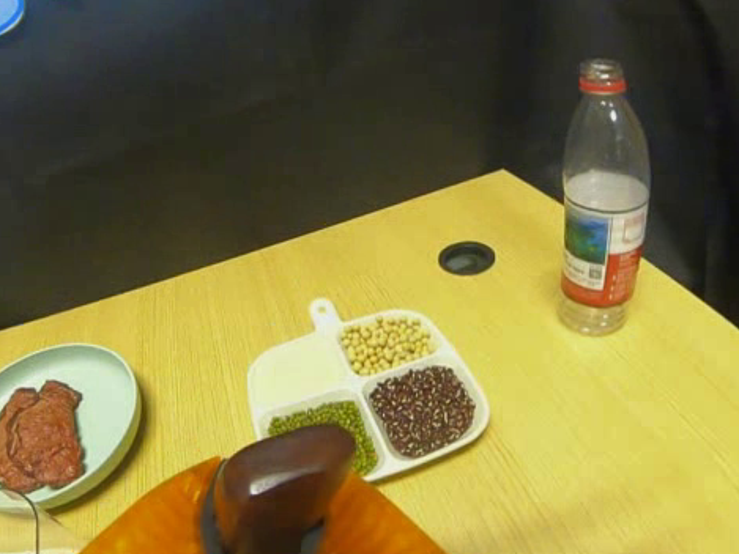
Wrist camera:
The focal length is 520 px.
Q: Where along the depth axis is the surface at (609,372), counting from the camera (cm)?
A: 33.2cm or so.
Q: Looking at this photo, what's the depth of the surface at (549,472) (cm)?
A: Roughly 28.0cm.
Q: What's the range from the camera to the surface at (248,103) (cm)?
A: It's roughly 43.5cm from the lens.
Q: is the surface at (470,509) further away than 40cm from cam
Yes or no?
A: No.
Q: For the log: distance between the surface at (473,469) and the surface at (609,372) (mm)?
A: Roughly 127mm.
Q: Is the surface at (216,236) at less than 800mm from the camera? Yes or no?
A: Yes.
